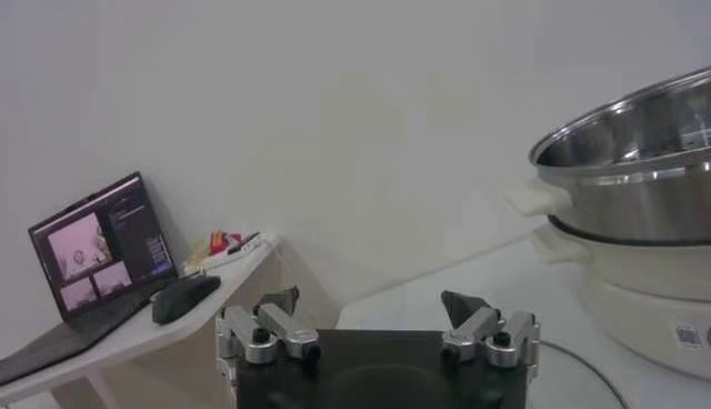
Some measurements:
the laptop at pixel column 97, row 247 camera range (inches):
32.9
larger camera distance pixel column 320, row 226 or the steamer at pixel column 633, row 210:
pixel column 320, row 226
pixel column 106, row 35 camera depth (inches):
29.3
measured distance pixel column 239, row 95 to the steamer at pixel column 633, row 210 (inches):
26.5
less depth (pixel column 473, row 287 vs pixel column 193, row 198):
pixel column 473, row 287
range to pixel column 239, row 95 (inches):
28.7
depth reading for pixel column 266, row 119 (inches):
28.8
